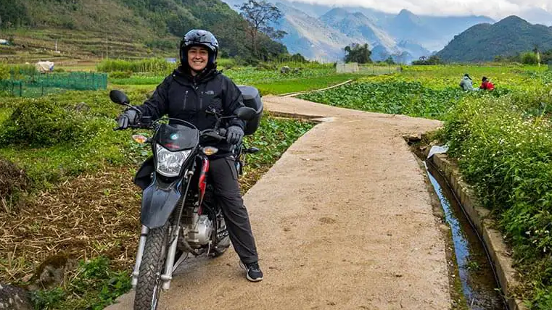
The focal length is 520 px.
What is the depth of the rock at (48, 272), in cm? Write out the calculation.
Endpoints: (32, 291), (69, 255)
Real size ≈ 38.9 cm
Size in pixels = √((69 − 32)² + (291 − 255)²) = 52 px
Depth = focal length × real size / size in pixels = 520 × 38.9 / 52 = 389.0 cm
